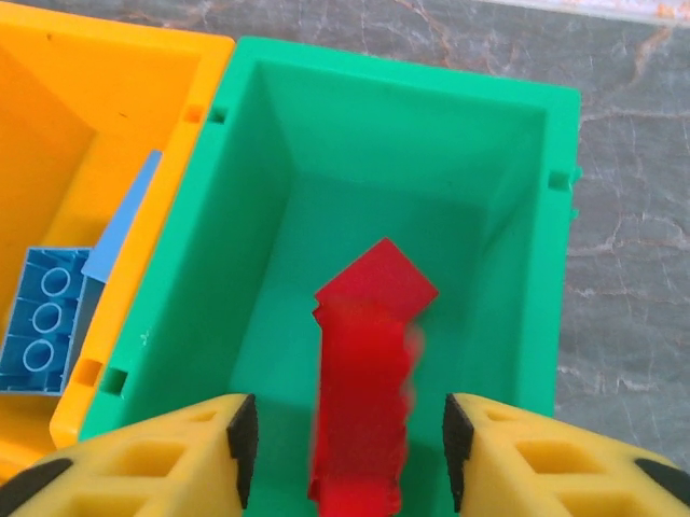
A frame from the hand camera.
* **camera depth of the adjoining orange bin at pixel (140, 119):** 20.7 cm
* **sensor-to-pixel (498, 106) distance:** 13.8 cm
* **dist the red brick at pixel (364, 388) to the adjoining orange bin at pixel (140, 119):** 16.9 cm
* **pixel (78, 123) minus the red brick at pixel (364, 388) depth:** 7.6 cm
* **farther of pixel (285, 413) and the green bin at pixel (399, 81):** Pixel (285, 413)
